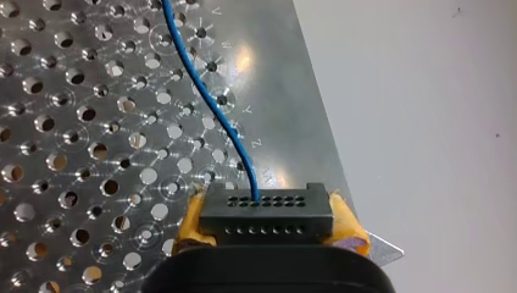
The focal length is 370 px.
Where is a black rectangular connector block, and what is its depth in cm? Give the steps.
Pixel: (288, 219)
Edge pixels: (201, 214), (332, 214)
Apparent span = 332 - 201 = 131 px
Actual span: about 3.8 cm
Depth = focal length * actual span / apparent span = 370 * 3.8 / 131 = 10.7 cm
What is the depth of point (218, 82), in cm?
21.1
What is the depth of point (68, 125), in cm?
18.8
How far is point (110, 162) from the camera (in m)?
0.19
